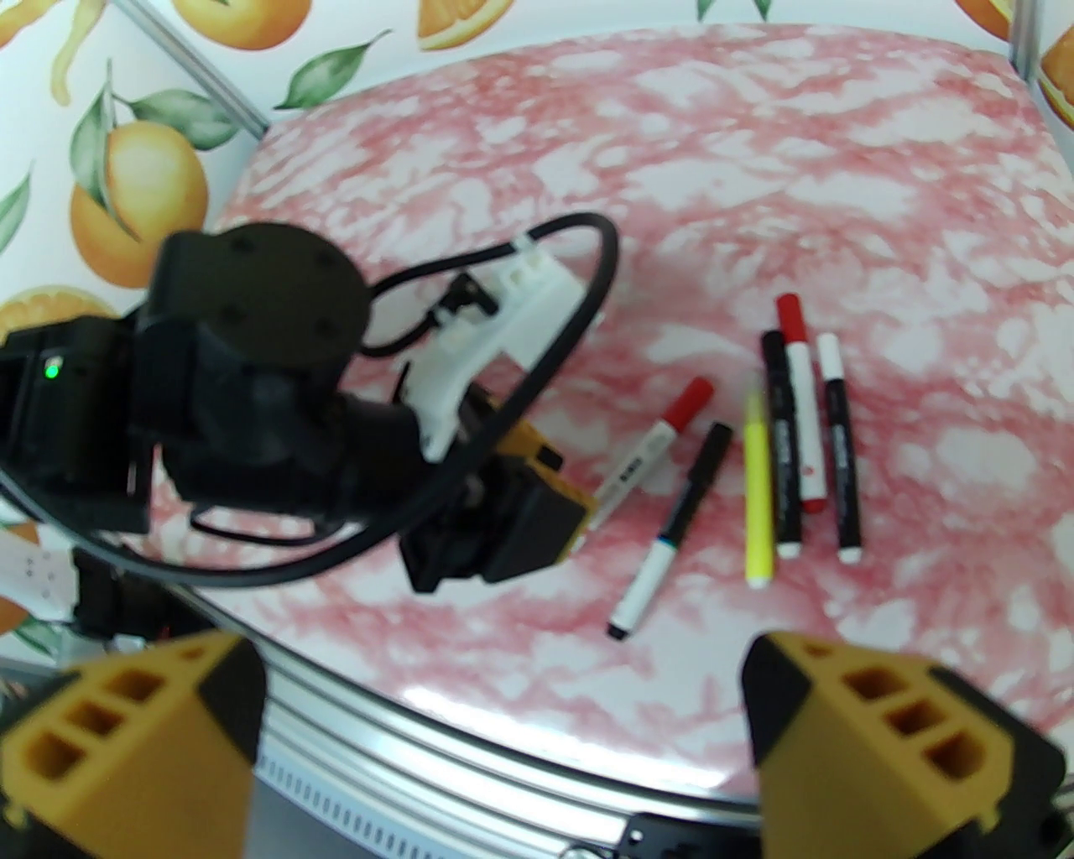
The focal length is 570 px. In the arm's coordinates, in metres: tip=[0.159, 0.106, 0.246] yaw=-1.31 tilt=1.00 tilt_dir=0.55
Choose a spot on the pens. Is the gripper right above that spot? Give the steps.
Pens: at (759, 494)
Where the gripper would land: (679, 657)
Offset right in the image ≈ 0.058 m
Offset up in the image ≈ 0.088 m
Image right, in the arm's axes = (cos(yaw), sin(yaw)) = (cos(-1.31), sin(-1.31)) = (0.258, -0.966)
Image up, in the arm's axes = (-sin(yaw), cos(yaw)) = (0.966, 0.258)
Move = offset right × image right + offset up × image up = 0.058 × (0.258, -0.966) + 0.088 × (0.966, 0.258) = (0.100, -0.033) m
New position = tip + move = (0.159, 0.106) + (0.100, -0.033) = (0.259, 0.073) m
Distance to move = √(0.100² + (-0.033)²) = 0.105 m
Lined up (within 0.02 m)? 0.105 ≥ 0.02, so no
